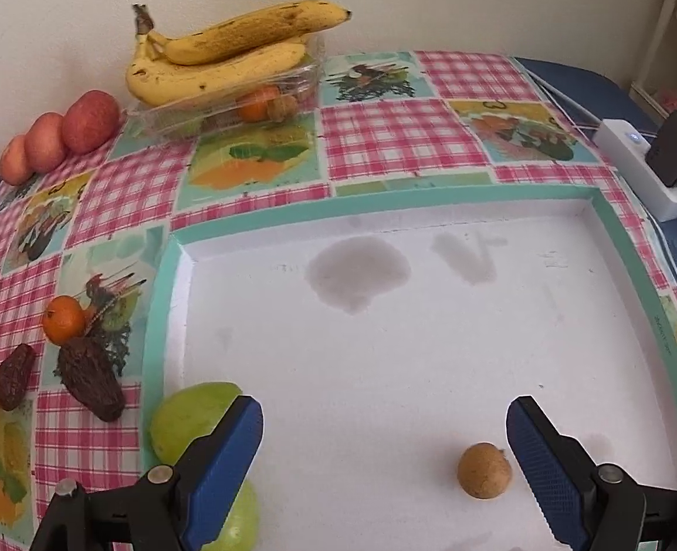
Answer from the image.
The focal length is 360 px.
1. How far into the scene is the surface at (440, 491), counting from the camera?
(A) 11.1 inches
(B) 5.6 inches
(C) 7.9 inches
(B) 5.6 inches
2. How far is the surface at (351, 393) from where the picture was taken?
(A) 0.8 inches
(B) 6.8 inches
(C) 1.6 inches
(D) 3.3 inches
(B) 6.8 inches
3. From this vantage point, how far off is the surface at (304, 24)?
(A) 10.5 inches
(B) 5.8 inches
(A) 10.5 inches
